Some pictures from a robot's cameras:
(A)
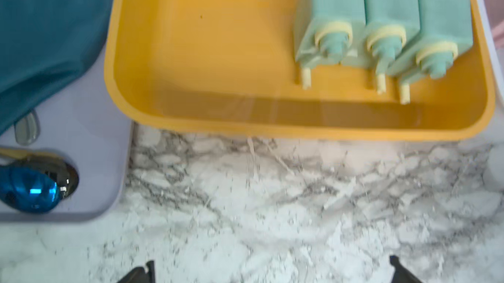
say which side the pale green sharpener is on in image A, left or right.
Right.
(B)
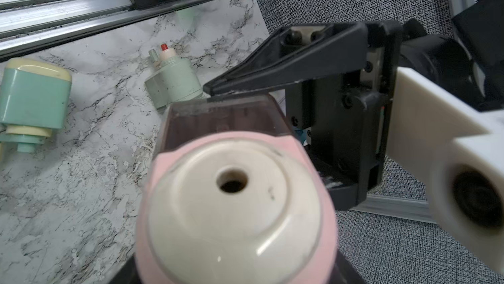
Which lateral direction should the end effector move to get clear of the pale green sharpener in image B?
Right.
